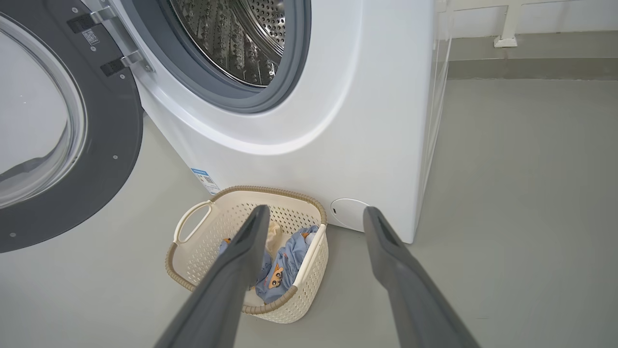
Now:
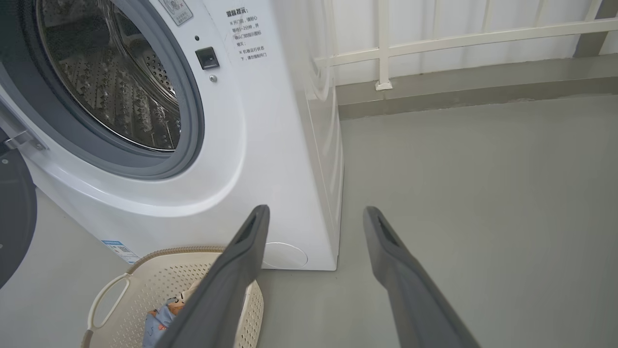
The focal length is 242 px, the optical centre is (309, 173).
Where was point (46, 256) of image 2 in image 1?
[147, 175]
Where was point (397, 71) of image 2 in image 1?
[525, 26]
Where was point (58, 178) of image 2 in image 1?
[161, 103]
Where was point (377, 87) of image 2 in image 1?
[497, 43]
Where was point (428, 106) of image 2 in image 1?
[562, 75]
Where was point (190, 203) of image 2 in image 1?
[274, 143]
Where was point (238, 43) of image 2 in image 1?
out of view
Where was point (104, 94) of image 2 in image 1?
[205, 25]
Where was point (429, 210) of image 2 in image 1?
[544, 202]
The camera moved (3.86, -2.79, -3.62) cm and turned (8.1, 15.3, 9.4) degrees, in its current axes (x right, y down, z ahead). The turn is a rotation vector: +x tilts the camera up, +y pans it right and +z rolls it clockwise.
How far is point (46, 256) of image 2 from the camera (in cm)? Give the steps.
Match in image 1: (147, 175)
Lens distortion: too large to triangulate
Depth ≈ 77.9 cm
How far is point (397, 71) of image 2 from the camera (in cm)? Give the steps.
Match in image 1: (525, 26)
Lens distortion: too large to triangulate
Depth ≈ 112.9 cm
